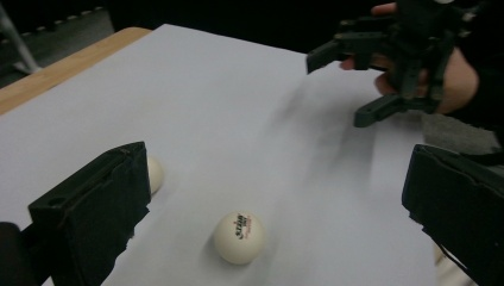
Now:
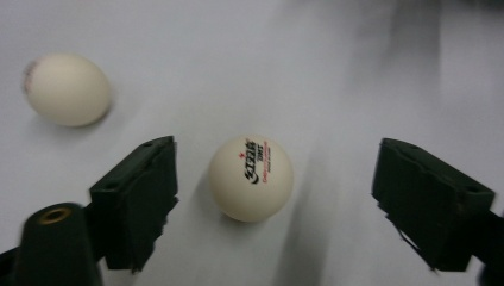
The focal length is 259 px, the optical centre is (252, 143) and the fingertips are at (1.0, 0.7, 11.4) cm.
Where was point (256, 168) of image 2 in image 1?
[242, 230]
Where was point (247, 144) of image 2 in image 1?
[238, 216]
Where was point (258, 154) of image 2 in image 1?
[244, 222]
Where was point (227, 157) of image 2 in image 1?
[226, 223]
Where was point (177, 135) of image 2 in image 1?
[196, 207]
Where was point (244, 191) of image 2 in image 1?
[234, 243]
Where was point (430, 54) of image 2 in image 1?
[365, 160]
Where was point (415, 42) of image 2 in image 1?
[356, 151]
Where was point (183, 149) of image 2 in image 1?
[200, 217]
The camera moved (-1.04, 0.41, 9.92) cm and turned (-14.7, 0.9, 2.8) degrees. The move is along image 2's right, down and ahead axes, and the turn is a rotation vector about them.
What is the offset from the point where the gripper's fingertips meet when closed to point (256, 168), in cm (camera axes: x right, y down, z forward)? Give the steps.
Same point in image 1: (242, 230)
Lens distortion: small, but the parallax is too slight for a reliable depth
Depth by eye ≈ 10.4 cm
Right of the camera = (x − centre x) × depth ÷ focal length = (256 − 252) × 10.4 ÷ 259 = 0.2 cm
Down from the camera = (y − centre y) × depth ÷ focal length = (168 − 143) × 10.4 ÷ 259 = 1.0 cm
Offset = (right, down, depth) − fingertips = (0.2, 1.0, 10.4) − (1.0, 0.7, 11.4) = (-0.8, 0.3, -1.0) cm
Between the fingers? yes
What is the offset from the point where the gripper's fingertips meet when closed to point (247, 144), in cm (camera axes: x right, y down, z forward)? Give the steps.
Same point in image 1: (238, 216)
Lens distortion: small, but the parallax is too slight for a reliable depth
Depth by eye ≈ 11.0 cm
Right of the camera = (x − centre x) × depth ÷ focal length = (247 − 252) × 11.0 ÷ 259 = -0.2 cm
Down from the camera = (y − centre y) × depth ÷ focal length = (144 − 143) × 11.0 ÷ 259 = 0.0 cm
Offset = (right, down, depth) − fingertips = (-0.2, 0.0, 11.0) − (1.0, 0.7, 11.4) = (-1.2, -0.7, -0.4) cm
Between the fingers? yes
